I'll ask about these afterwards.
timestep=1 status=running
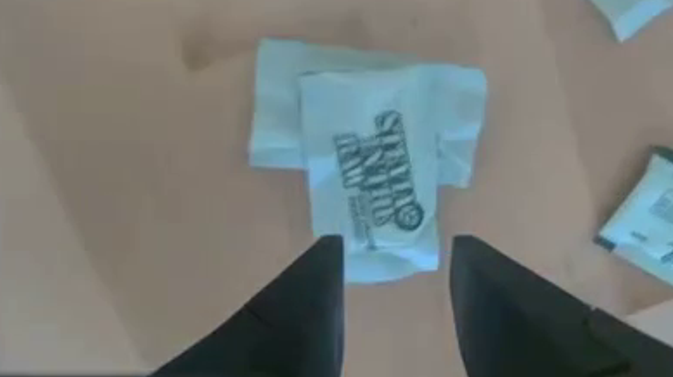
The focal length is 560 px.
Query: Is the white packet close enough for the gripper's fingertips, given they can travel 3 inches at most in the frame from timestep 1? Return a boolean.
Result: True
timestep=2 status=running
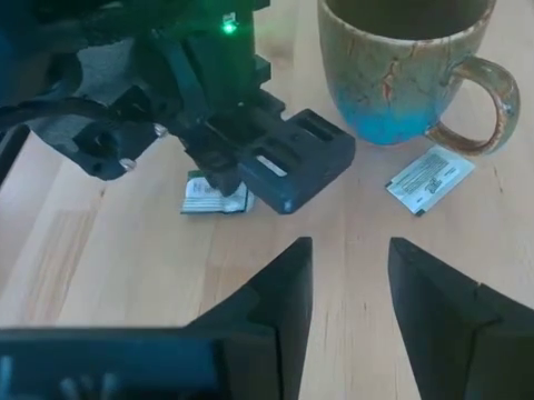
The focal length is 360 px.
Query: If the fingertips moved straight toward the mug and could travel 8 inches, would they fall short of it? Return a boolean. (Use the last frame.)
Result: False
